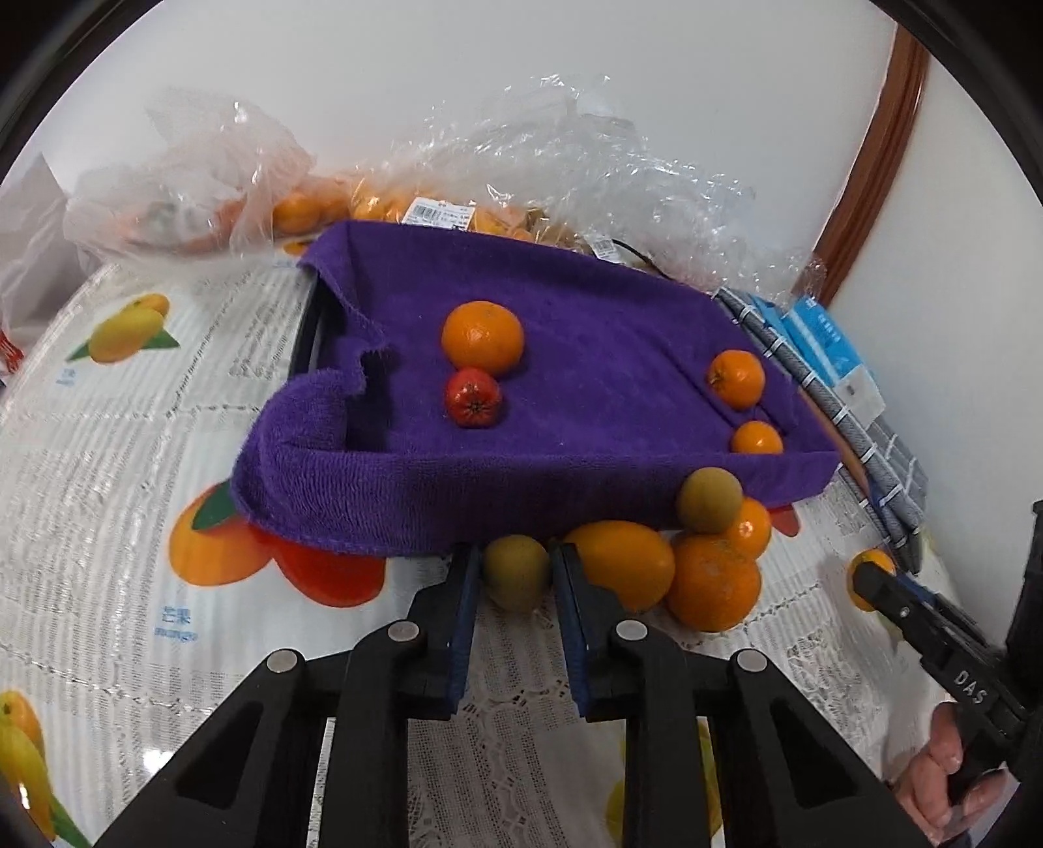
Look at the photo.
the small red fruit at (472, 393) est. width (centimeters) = 2.3
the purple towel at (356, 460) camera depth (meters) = 0.104
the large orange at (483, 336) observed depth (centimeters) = 17.9
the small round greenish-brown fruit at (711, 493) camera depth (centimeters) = 13.9
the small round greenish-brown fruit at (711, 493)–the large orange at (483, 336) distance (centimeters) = 11.9
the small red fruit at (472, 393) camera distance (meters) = 0.159
